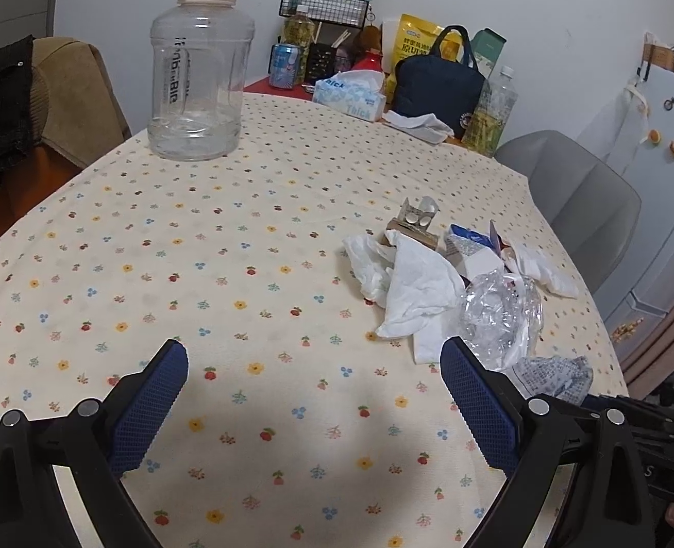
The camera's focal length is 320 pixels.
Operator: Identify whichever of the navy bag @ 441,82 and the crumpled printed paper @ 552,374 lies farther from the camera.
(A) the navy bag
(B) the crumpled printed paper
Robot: (A)
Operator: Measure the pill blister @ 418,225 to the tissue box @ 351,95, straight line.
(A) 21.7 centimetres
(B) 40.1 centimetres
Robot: (B)
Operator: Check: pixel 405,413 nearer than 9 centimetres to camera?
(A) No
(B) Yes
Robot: (A)
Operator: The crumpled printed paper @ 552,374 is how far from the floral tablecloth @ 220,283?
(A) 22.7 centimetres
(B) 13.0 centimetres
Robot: (A)
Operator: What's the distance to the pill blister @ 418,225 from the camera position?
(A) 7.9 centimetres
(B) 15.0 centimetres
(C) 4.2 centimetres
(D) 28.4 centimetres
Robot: (D)
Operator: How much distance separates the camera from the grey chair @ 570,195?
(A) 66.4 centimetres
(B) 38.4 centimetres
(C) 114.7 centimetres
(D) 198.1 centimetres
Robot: (A)
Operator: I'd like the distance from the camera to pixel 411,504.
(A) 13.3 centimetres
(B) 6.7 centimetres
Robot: (A)
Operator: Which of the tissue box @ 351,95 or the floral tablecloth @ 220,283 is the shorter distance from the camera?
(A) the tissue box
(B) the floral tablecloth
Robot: (B)
